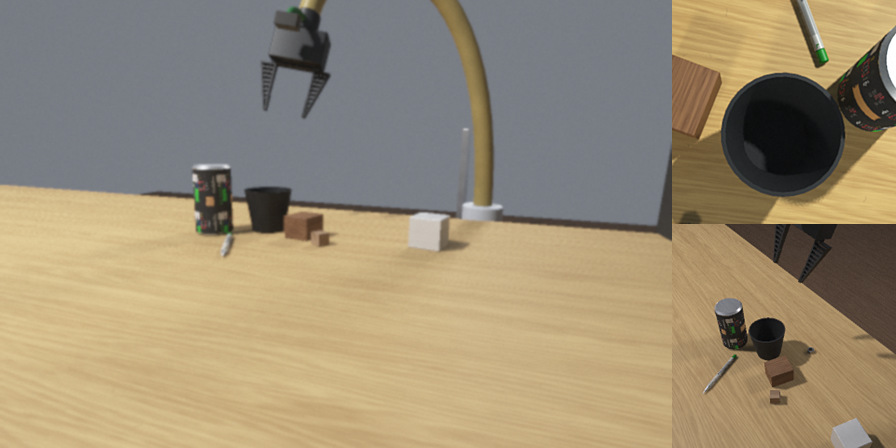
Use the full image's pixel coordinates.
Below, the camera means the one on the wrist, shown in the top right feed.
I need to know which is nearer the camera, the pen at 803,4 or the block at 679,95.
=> block
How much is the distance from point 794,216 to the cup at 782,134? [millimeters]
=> 72
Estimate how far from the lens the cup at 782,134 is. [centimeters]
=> 35.4
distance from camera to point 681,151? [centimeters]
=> 34.7
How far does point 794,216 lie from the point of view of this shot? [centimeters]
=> 34.9
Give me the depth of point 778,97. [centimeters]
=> 32.7
